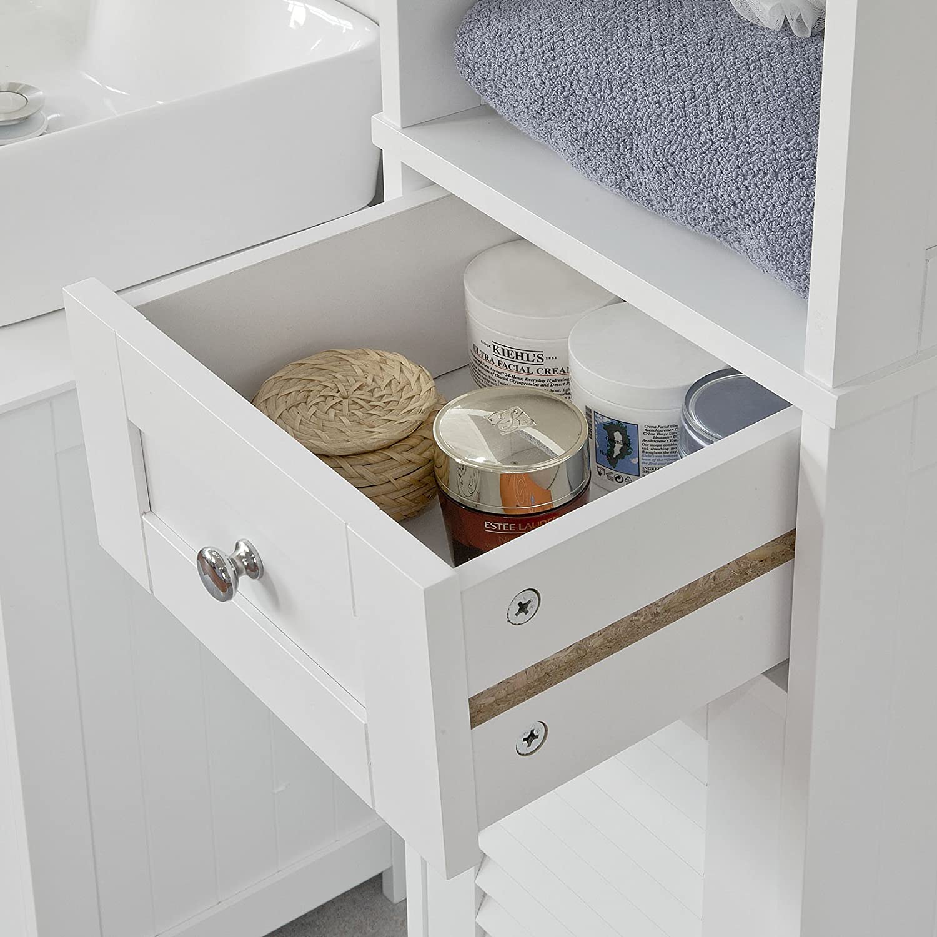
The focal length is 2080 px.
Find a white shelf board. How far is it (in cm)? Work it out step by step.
Pixel: (620, 245)
Opposite edges: (380, 114), (834, 391)
Apparent size = √((834 − 380)² + (391 − 114)²) = 532 px
Actual size ≈ 24.6 cm
Depth = focal length × actual size ÷ apparent size = 2080 × 24.6 ÷ 532 = 96.2 cm
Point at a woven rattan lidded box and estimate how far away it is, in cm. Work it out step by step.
Pixel: (363, 421)
Opposite edges: (290, 363), (434, 480)
Apparent size = √((434 − 290)² + (480 − 363)²) = 186 px
Actual size ≈ 8.9 cm
Depth = focal length × actual size ÷ apparent size = 2080 × 8.9 ÷ 186 = 99.5 cm
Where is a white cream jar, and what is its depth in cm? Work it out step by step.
Pixel: (631, 391)
Opposite edges: (629, 483), (631, 307)
Apparent size = √((631 − 629)² + (483 − 307)²) = 176 px
Actual size ≈ 8.5 cm
Depth = focal length × actual size ÷ apparent size = 2080 × 8.5 ÷ 176 = 100.5 cm
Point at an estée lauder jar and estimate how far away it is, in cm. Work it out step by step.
Pixel: (508, 466)
Opposite edges: (450, 543), (558, 396)
Apparent size = √((558 − 450)² + (543 − 396)²) = 182 px
Actual size ≈ 8.3 cm
Depth = focal length × actual size ÷ apparent size = 2080 × 8.3 ÷ 182 = 94.9 cm
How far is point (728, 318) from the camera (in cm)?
90.9
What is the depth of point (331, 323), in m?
1.059
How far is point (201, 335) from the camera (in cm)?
101.8
